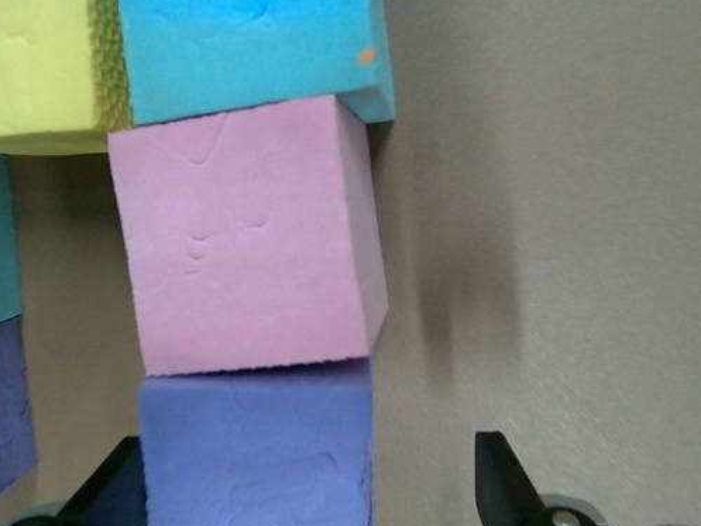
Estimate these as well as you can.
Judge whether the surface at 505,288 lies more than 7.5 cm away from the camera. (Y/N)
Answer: Y
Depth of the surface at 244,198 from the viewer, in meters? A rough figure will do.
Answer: 0.13 m
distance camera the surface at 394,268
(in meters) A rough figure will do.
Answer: 0.19 m
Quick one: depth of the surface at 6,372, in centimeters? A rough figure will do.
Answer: 20 cm
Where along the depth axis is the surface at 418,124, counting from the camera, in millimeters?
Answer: 181 mm
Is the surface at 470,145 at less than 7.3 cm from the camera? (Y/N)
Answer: N
